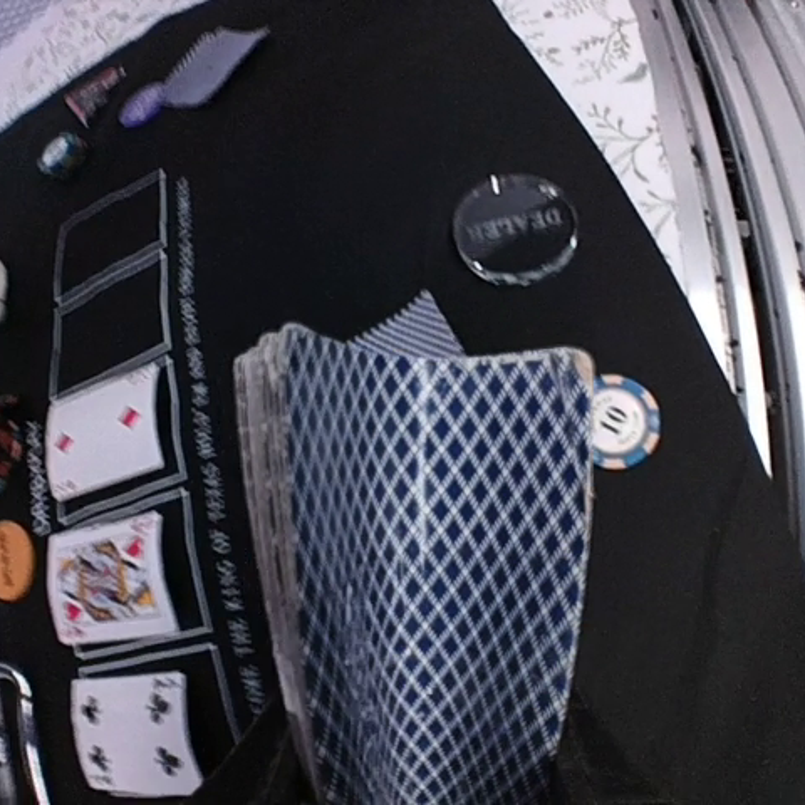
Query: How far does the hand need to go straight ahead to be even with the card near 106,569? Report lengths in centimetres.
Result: approximately 12.7 centimeters
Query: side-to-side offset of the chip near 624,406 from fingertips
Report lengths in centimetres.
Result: right 8.1 centimeters
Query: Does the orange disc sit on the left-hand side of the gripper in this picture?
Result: yes
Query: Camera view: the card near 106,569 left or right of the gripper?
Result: left
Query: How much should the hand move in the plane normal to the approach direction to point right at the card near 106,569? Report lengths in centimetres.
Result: left 16.6 centimeters / down 10.2 centimeters
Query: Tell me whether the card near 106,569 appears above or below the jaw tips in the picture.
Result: above
